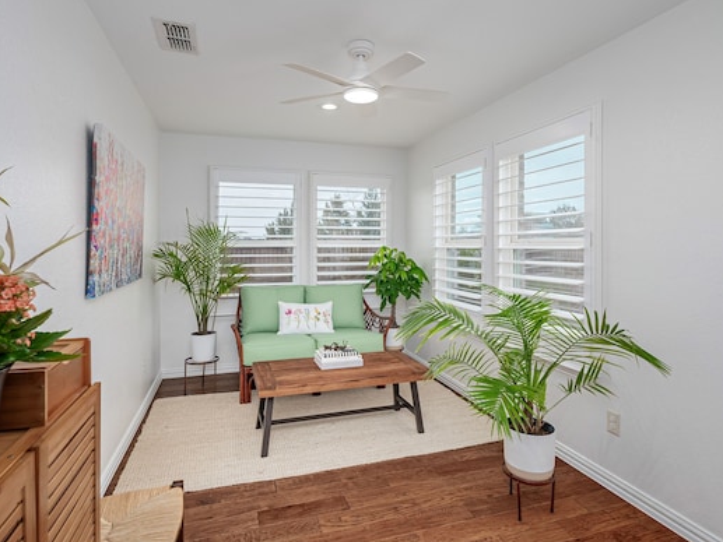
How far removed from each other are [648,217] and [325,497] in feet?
7.88

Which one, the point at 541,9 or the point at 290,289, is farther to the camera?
the point at 290,289

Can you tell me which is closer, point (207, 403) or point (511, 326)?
point (511, 326)

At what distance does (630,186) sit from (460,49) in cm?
132

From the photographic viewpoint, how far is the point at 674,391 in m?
2.21

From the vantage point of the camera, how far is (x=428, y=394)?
13.5ft

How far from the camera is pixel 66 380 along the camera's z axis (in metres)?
0.98

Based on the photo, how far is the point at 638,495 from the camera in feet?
7.72

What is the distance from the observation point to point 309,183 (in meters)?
5.07

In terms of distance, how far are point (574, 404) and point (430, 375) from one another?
3.53 ft

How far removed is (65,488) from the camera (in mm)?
924

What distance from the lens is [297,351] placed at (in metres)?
3.85

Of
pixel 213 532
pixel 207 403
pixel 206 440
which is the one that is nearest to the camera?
pixel 213 532

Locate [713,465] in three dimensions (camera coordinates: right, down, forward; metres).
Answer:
(1.69, 0.93, 2.03)

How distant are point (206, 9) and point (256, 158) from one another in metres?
2.67

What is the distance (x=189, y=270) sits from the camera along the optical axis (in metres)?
4.33

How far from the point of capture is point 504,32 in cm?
249

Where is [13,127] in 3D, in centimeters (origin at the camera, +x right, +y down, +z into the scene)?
(-117, -48, 144)

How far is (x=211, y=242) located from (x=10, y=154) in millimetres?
2942

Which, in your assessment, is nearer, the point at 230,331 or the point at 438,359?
the point at 438,359

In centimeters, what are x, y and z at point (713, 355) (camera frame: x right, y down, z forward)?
(169, 41, 204)

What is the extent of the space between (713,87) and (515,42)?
1077mm

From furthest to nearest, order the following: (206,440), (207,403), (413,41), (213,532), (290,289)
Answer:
(290,289) > (207,403) > (206,440) > (413,41) > (213,532)
